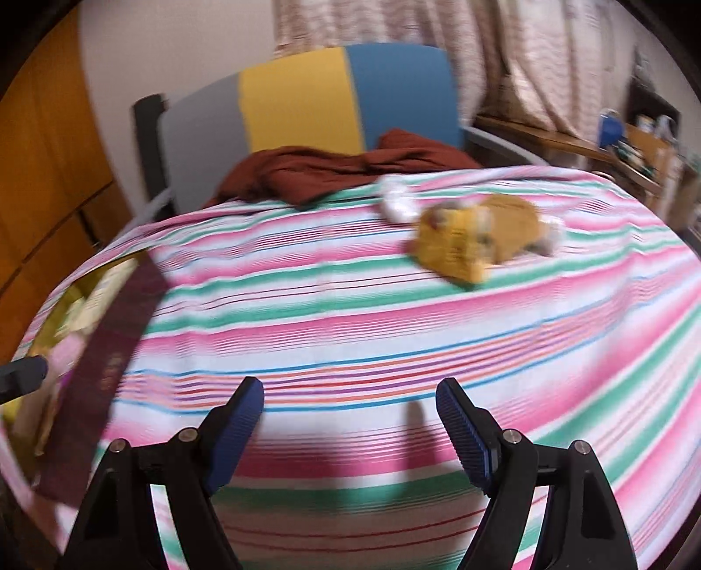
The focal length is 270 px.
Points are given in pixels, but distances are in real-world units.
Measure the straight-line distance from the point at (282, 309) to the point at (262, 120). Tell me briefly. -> approx 83.6 cm
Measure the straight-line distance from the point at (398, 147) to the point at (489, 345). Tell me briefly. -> approx 54.0 cm
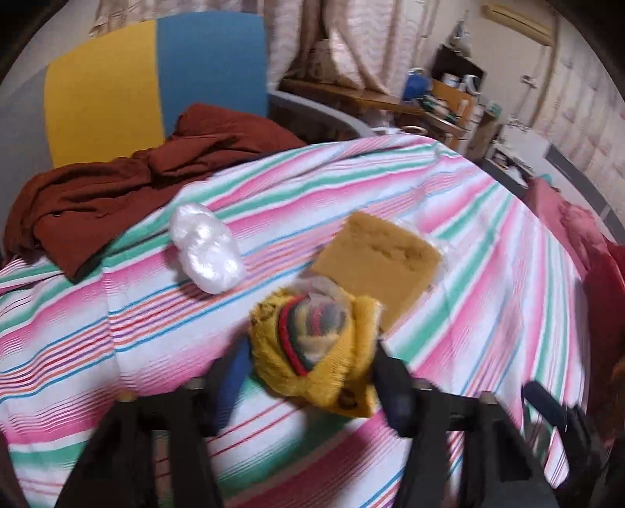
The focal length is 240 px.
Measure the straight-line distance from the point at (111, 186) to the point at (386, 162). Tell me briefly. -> approx 35.8 cm
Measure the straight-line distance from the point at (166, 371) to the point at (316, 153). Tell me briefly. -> approx 27.6 cm
